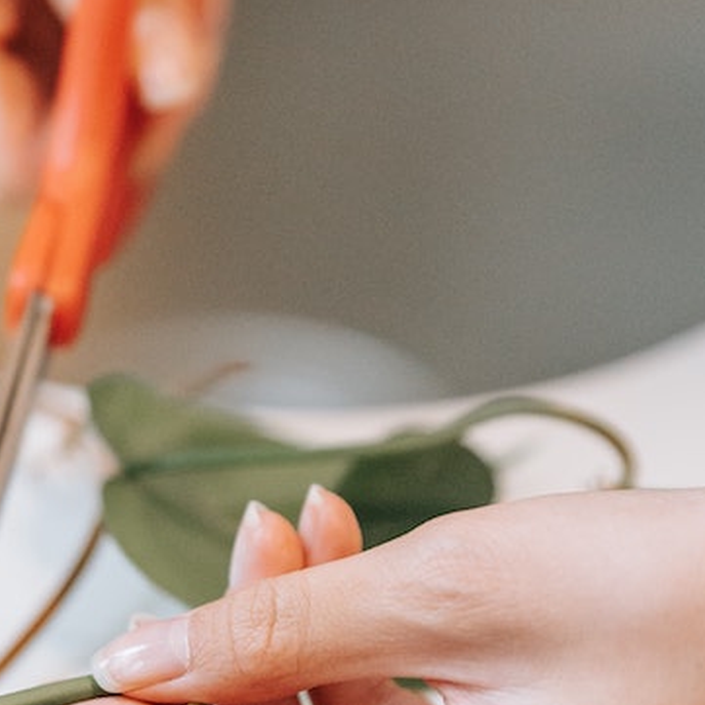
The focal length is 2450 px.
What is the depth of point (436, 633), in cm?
33.6
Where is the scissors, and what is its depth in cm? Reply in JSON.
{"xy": [71, 172], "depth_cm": 45.9}
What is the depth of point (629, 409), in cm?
48.6
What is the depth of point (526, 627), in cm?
33.4
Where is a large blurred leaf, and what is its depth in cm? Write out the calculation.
Location: (248, 465)
Endpoints: (108, 481), (491, 481)
Apparent span = 491 - 108 = 383 px
Physical span ≈ 6.3 cm
Distance = focal length · physical span / apparent span = 2450 · 6.3 / 383 = 40.3 cm
